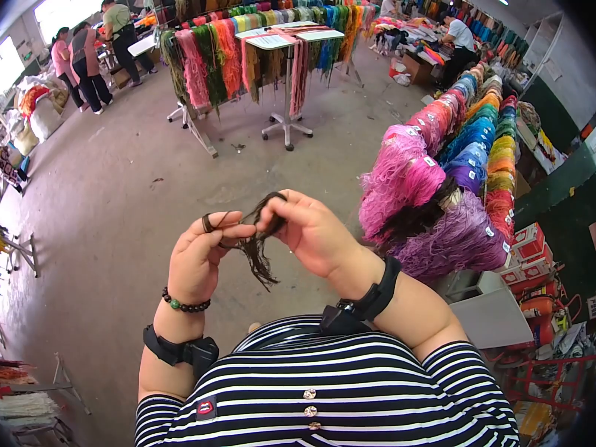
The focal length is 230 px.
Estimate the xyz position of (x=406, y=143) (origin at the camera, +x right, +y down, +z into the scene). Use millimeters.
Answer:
(261, -192, 485)

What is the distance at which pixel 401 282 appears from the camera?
0.887 feet

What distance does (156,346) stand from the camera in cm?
23.1

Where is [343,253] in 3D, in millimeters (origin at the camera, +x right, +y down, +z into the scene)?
(52, 35, 258)

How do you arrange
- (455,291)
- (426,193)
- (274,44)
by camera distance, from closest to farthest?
(426,193) < (274,44) < (455,291)

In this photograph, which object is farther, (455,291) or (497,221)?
(455,291)

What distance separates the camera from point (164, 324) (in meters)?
0.242

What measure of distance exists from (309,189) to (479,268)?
1.336 m

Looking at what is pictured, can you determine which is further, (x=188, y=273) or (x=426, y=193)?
(x=426, y=193)

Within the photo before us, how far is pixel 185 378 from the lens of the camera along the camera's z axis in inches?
9.52

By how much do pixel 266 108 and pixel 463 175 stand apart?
1.845 meters

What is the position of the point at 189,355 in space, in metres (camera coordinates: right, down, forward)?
(-0.150, 0.184, 0.255)

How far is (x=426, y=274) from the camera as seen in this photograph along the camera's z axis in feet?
2.263

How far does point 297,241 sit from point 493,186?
0.898 meters

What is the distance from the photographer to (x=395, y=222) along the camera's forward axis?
74.8cm

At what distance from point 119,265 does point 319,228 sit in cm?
180.4

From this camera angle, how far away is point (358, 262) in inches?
10.29

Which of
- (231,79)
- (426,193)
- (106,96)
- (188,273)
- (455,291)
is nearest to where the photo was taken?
(188,273)

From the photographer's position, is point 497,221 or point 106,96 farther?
point 106,96

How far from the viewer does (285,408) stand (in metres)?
0.174

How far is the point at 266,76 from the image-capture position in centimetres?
151.4

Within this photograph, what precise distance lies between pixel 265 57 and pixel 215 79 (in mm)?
415

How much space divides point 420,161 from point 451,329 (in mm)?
377
